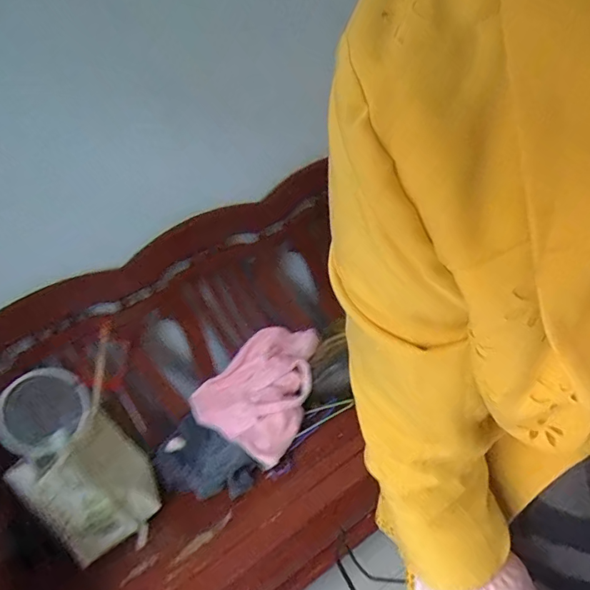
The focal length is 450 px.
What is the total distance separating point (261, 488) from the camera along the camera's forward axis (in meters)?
1.182

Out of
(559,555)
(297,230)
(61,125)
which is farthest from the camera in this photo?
(297,230)

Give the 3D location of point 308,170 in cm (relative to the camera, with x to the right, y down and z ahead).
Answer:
(5.1, -45.7, 166.5)

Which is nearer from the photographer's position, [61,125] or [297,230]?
[61,125]

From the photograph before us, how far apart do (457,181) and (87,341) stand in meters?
1.405

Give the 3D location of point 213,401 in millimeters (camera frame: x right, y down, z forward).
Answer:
(-252, 330, 1415)

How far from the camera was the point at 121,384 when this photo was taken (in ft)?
4.804

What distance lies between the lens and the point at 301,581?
1098 mm

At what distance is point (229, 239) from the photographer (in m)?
1.570

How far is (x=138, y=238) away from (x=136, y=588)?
0.874 metres

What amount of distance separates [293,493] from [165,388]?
2.227ft

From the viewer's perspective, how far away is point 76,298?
138.0 cm

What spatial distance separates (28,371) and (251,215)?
0.837 m

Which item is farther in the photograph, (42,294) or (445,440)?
(42,294)

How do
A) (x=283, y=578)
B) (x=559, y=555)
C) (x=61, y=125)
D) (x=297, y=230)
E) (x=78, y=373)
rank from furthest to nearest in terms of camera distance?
(x=297, y=230) > (x=78, y=373) > (x=283, y=578) > (x=61, y=125) > (x=559, y=555)

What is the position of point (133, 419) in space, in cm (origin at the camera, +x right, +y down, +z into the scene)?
(-53.8, 41.6, 151.8)

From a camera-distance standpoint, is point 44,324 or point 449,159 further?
point 44,324

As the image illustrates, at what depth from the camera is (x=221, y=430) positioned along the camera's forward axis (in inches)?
53.36

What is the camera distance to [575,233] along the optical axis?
132 mm

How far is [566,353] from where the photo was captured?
5.58 inches

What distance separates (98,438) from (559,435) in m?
1.289

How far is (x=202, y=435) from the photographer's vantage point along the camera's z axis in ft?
4.511

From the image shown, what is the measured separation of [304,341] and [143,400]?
0.587 meters
